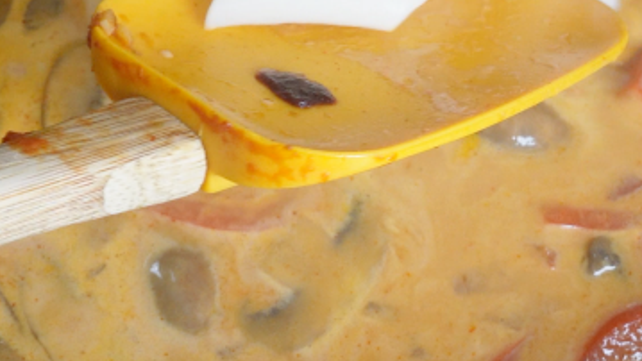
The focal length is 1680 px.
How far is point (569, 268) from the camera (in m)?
0.357
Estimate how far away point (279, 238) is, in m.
0.359
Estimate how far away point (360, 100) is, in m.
0.329
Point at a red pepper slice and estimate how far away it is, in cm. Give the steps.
Position in the image: (235, 209)
Edges: (151, 208), (301, 206)
Span in pixels = sqrt((301 - 151)^2 + (208 - 206)^2) = 150 px
Physical span ≈ 3.2 cm
Depth = focal length * physical span / span in pixels = 1680 * 3.2 / 150 = 35.8 cm
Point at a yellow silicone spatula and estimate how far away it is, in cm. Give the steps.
Position in the image: (353, 65)
Edges: (101, 81), (621, 49)
Span in pixels = sqrt((621 - 101)^2 + (81 - 49)^2) = 521 px
Physical span ≈ 10.4 cm
Depth = focal length * physical span / span in pixels = 1680 * 10.4 / 521 = 33.5 cm
